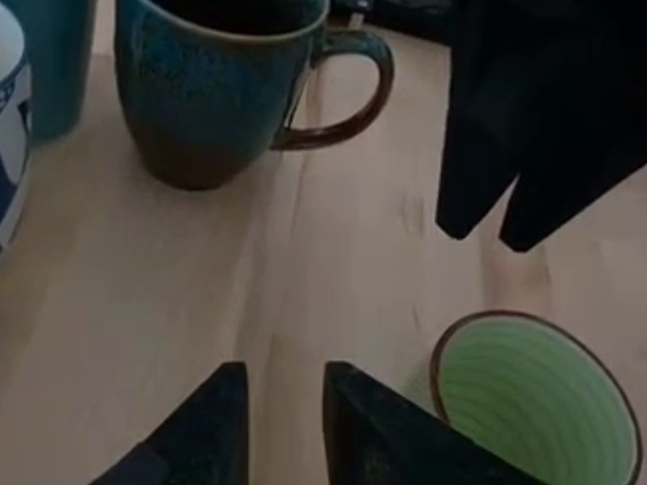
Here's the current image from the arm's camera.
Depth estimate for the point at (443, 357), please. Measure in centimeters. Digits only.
27.1

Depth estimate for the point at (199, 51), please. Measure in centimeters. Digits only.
28.4

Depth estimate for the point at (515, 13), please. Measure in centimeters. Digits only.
18.2

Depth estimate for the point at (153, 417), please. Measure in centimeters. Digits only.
27.2

